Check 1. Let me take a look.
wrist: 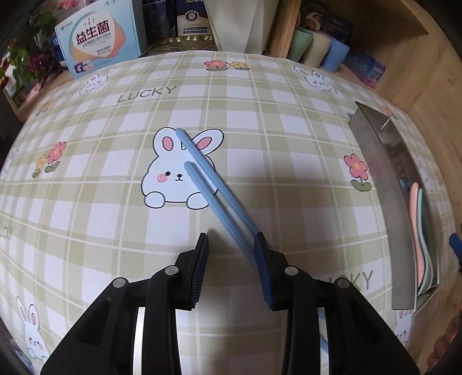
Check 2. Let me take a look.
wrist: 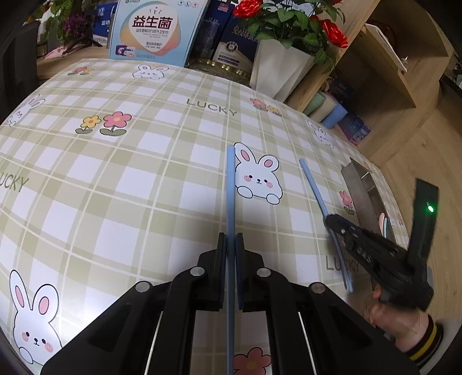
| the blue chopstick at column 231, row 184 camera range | 0.19 m. |
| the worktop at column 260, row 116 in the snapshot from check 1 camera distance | 0.20 m. |
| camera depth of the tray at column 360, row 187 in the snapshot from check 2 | 0.29 m. |
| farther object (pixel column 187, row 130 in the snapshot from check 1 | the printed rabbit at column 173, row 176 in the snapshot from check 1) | Pixel column 187, row 130 in the snapshot from check 1. |
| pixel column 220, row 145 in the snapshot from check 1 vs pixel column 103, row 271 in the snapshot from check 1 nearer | Pixel column 103, row 271 in the snapshot from check 1. |
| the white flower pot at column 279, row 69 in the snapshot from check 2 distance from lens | 0.37 m. |
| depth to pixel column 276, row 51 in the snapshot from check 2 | 0.33 m. |
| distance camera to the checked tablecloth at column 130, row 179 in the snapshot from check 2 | 0.16 m. |
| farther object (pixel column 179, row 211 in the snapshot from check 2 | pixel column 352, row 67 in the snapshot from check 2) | Pixel column 352, row 67 in the snapshot from check 2. |
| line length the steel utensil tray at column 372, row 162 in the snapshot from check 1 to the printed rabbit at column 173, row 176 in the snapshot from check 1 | 0.24 m. |
